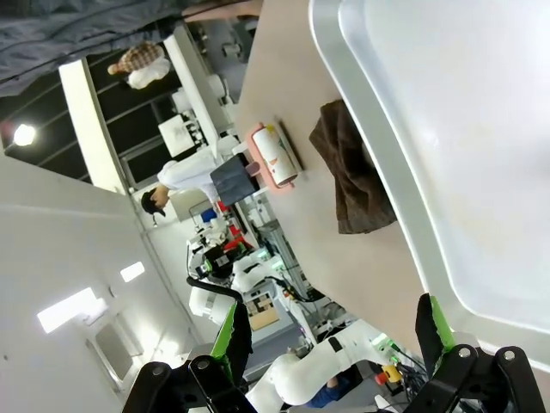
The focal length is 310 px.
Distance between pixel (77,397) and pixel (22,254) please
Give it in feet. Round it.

Roughly 4 feet

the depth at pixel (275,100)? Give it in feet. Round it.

Roughly 2 feet

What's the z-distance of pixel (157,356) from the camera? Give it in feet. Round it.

Roughly 11 feet

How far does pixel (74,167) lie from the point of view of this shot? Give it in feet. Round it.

Roughly 17 feet

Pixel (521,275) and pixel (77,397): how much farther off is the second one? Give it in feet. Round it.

Roughly 5 feet

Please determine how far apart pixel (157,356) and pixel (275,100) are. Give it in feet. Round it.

Roughly 12 feet

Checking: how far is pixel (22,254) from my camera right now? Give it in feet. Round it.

Roughly 6 feet

